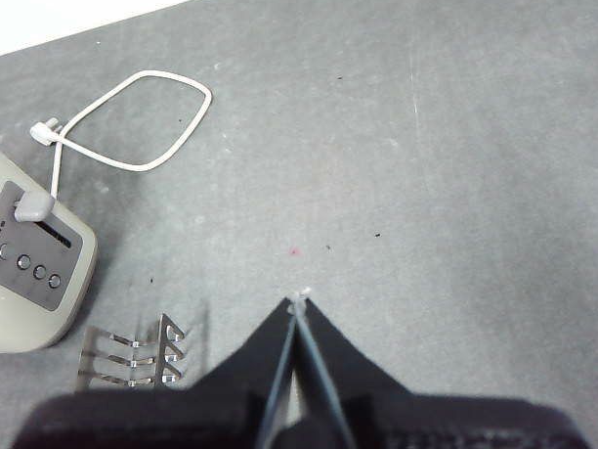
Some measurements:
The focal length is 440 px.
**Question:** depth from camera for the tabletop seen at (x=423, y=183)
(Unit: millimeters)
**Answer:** 470 millimetres

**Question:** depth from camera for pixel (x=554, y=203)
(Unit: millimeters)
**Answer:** 427 millimetres

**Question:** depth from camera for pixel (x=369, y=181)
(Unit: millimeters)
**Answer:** 486 millimetres

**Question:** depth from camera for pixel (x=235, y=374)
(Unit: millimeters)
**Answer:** 85 millimetres

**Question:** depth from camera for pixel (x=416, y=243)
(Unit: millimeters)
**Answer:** 437 millimetres

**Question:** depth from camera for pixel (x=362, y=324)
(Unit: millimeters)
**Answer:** 409 millimetres

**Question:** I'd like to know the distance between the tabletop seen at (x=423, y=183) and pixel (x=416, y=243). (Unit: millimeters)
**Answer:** 72 millimetres

